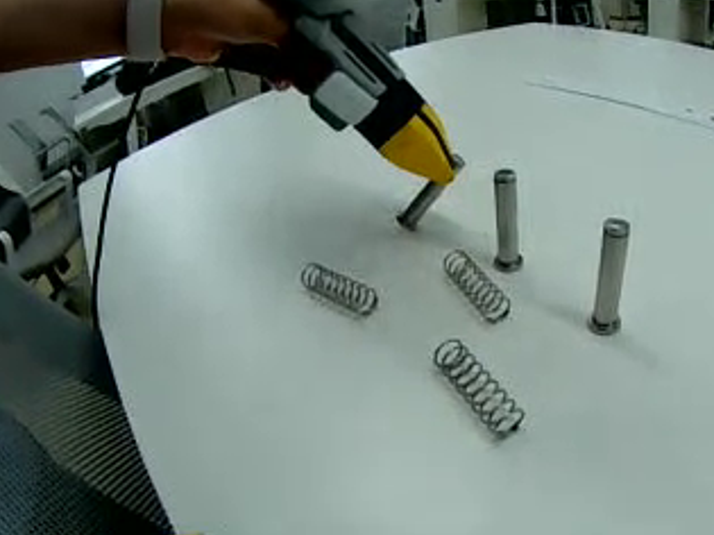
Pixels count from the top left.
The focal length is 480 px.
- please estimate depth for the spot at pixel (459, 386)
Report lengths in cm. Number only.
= 20.2
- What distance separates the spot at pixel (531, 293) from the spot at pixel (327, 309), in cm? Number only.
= 11.6
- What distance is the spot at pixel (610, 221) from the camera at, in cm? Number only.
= 18.7
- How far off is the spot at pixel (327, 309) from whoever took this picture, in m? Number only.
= 0.279
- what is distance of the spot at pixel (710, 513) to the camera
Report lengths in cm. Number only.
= 12.3
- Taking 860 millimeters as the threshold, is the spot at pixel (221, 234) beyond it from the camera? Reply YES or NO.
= NO.
